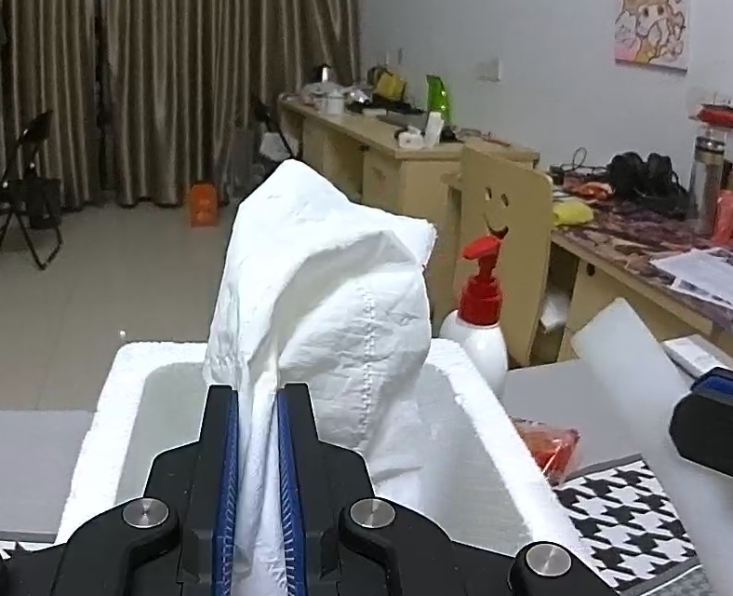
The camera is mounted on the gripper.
more distant of the open white foam box at x=103, y=443 / pixel x=6, y=229:
Pixel x=6, y=229
the crumpled white paper towel at x=326, y=313 camera depth:
14.5cm
straight-line distance the crumpled white paper towel at x=326, y=313 to the open white foam box at x=103, y=443:
11.6cm
Euclidean pixel x=542, y=280–pixel x=710, y=526:
107.2cm
pixel x=542, y=280 z-depth:
115.3cm
closer: pixel x=710, y=526 or pixel x=380, y=562:
Pixel x=380, y=562
measured depth of pixel x=299, y=145:
310.3cm
